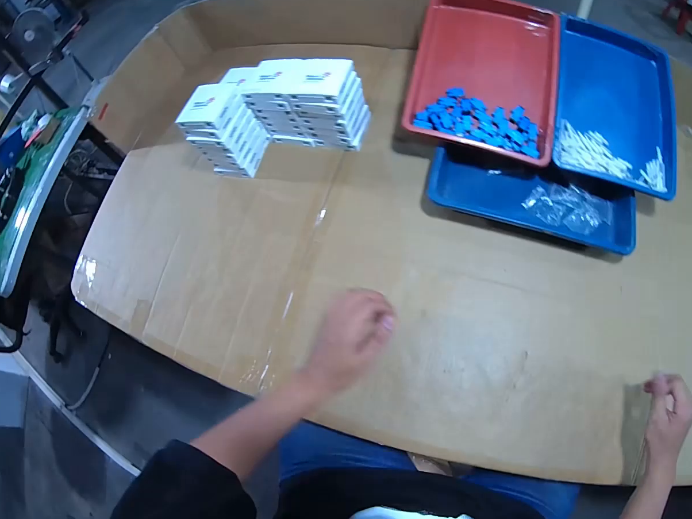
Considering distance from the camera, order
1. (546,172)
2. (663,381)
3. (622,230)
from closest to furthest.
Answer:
(663,381) → (622,230) → (546,172)

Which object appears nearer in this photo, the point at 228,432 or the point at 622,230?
the point at 228,432

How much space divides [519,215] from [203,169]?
60.3 cm

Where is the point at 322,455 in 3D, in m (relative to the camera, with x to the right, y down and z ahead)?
(-0.041, 0.297, 0.481)

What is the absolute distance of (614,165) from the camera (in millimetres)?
443

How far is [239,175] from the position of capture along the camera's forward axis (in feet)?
2.10

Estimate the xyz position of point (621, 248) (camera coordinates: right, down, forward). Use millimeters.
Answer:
(422, -20, 425)

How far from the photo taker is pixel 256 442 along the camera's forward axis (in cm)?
36.8

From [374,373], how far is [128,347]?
4.770 ft

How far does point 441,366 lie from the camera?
0.47 meters

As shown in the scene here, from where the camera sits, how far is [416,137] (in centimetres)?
61.1

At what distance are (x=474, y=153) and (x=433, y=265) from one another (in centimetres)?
20.2

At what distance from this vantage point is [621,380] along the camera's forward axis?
395 millimetres

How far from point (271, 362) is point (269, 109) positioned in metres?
0.42

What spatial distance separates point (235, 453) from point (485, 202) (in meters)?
0.50

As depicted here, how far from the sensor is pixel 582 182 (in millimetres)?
501

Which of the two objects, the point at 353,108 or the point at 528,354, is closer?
the point at 528,354

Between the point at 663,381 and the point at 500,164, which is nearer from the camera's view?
the point at 663,381

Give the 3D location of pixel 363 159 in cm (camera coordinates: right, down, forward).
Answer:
(2.8, -17.7, 60.8)

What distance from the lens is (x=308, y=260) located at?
0.57 meters

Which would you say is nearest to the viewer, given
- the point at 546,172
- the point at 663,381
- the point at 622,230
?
the point at 663,381

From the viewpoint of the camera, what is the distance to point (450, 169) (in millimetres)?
555

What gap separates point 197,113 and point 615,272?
725 millimetres
